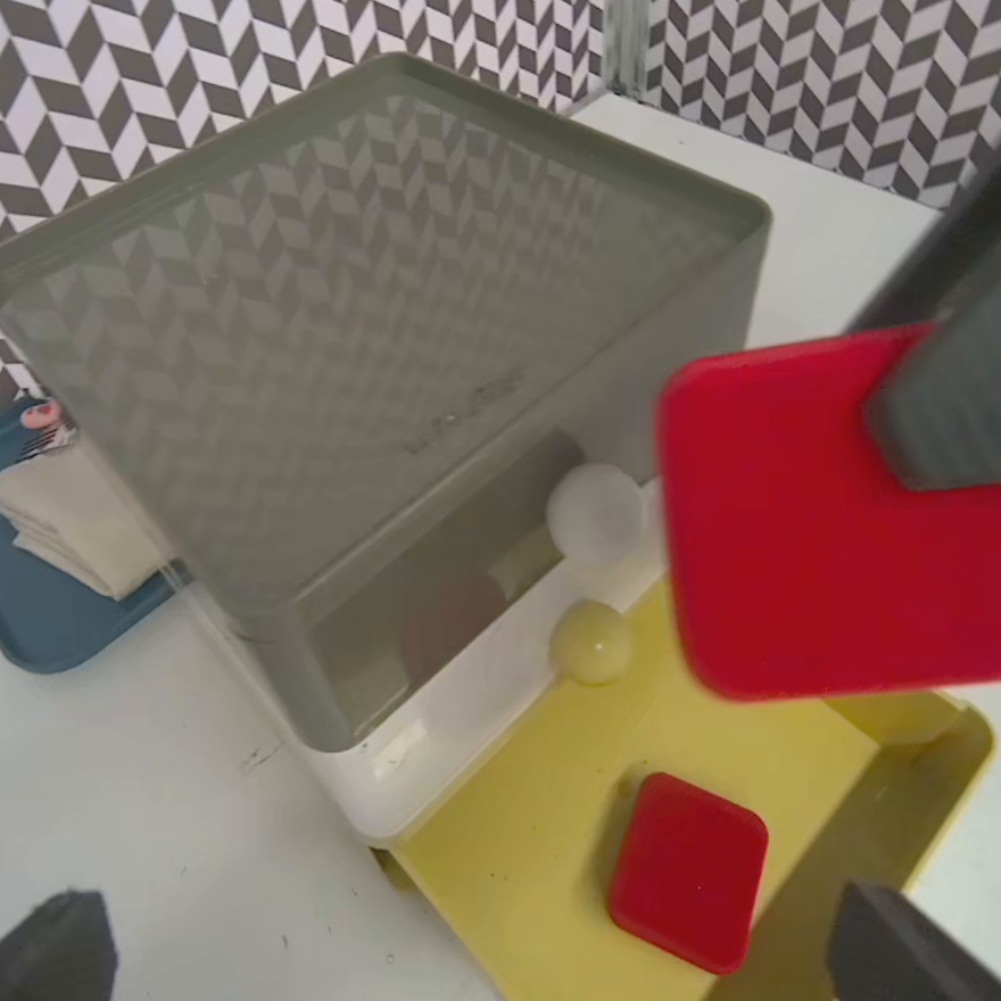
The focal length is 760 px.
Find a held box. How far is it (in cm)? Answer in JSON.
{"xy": [858, 562], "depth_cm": 11.4}
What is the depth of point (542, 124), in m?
0.287
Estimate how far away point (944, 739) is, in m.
0.317
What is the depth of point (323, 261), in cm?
26.0
